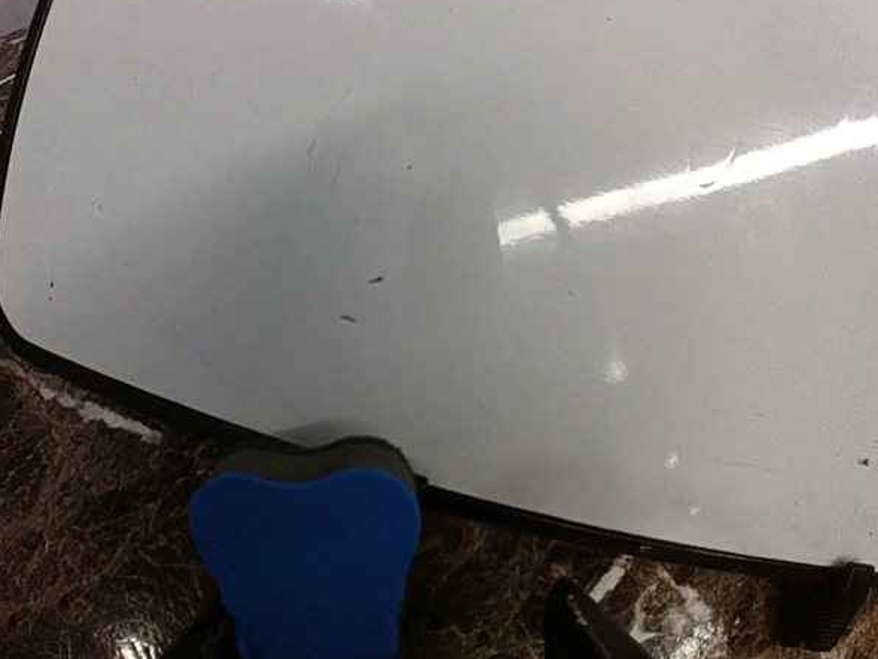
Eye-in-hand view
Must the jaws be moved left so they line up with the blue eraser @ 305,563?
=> yes
